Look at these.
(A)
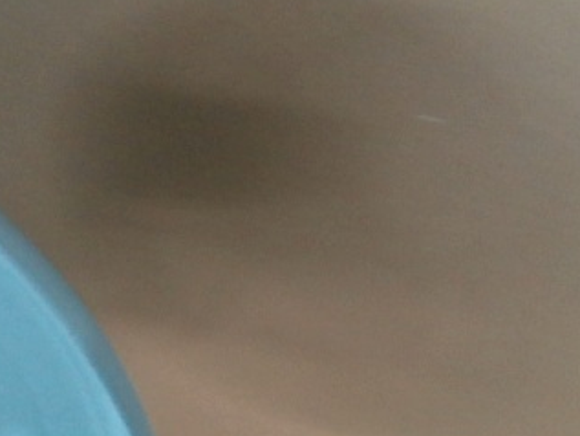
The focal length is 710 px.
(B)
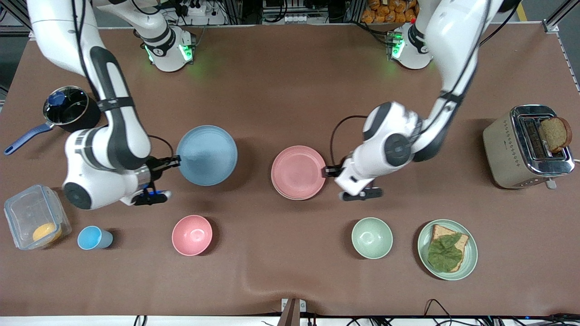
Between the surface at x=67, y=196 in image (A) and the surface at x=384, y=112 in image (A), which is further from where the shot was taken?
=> the surface at x=67, y=196 in image (A)
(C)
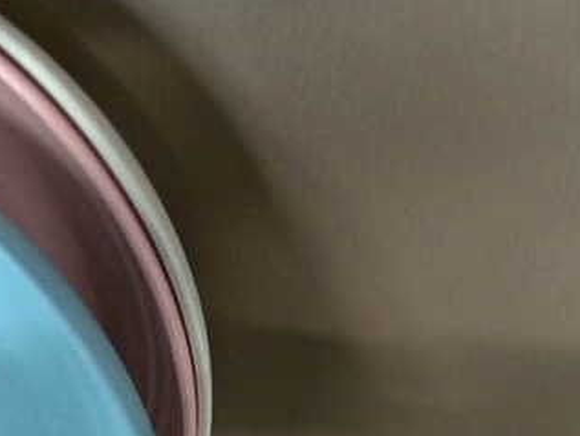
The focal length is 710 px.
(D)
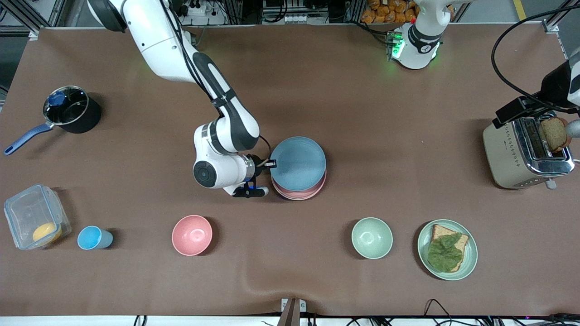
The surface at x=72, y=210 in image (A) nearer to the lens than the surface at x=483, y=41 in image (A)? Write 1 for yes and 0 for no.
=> 0
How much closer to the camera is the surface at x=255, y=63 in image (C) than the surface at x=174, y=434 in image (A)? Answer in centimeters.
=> 22.3 centimeters
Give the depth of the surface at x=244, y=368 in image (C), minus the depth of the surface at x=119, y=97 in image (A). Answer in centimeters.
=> -8.7 centimeters
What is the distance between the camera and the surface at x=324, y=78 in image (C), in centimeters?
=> 15.5 centimeters
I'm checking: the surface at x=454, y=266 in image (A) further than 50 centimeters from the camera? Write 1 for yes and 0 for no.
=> 0
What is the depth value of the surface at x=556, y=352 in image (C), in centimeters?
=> 16.4 centimeters
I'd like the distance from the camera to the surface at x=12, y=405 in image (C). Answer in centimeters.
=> 16.4 centimeters
